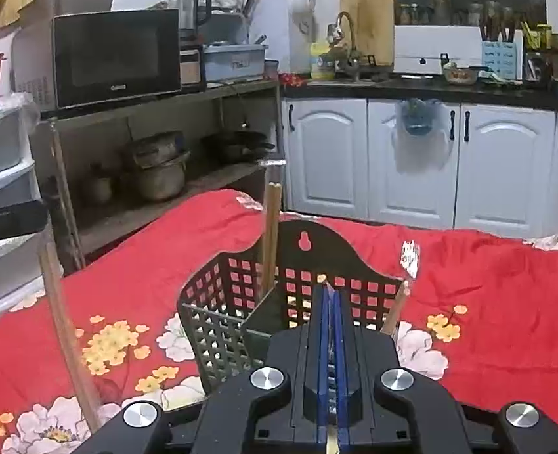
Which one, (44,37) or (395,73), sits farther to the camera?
(395,73)

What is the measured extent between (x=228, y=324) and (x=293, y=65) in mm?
2037

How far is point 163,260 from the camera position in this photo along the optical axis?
0.621 meters

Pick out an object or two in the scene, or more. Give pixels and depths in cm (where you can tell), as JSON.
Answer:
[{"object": "microwave", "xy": [116, 56], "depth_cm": 100.6}, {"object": "dark perforated utensil basket", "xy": [228, 312]}, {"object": "wrapped chopstick", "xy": [71, 338]}]

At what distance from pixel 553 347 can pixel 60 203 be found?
1213mm

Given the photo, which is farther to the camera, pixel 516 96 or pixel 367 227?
pixel 516 96

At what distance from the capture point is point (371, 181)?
1.816m

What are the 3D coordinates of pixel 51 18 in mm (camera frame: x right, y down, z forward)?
(-652, -552, 878)

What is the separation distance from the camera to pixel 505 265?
496mm

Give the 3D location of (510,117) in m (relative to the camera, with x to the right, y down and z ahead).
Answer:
(0.922, -0.435, 1.384)

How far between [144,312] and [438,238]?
450 mm

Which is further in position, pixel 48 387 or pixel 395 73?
pixel 395 73

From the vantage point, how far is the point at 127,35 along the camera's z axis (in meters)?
1.000

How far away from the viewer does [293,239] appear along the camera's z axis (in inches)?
13.45

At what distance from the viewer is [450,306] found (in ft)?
1.451

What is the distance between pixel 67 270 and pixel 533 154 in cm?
174.7

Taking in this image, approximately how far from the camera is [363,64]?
207.8cm

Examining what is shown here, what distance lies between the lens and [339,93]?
172.8 centimetres
